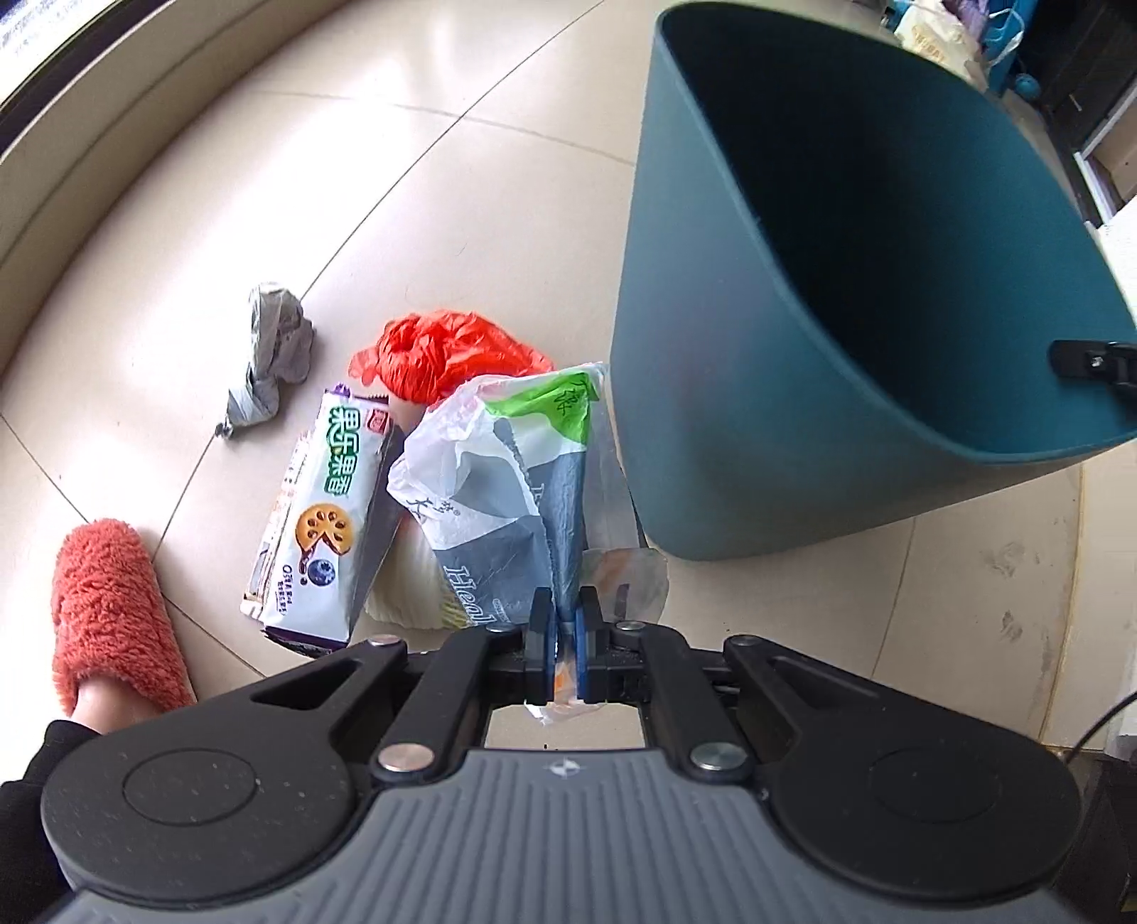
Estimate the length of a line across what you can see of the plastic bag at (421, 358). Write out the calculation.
True span: about 12.0 cm
Edge pixels: (354, 378), (508, 334)
Apparent span = sqrt((508 - 354)^2 + (378 - 334)^2) = 160 px
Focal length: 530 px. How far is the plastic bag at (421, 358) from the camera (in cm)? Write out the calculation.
Depth = focal length * true span / apparent span = 530 * 12.0 / 160 = 39.8 cm
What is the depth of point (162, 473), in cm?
38.3
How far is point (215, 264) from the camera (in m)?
0.446
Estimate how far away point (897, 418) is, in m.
0.099
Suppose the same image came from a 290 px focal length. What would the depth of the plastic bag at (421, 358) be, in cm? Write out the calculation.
Depth = focal length * true span / apparent span = 290 * 12.0 / 160 = 21.8 cm
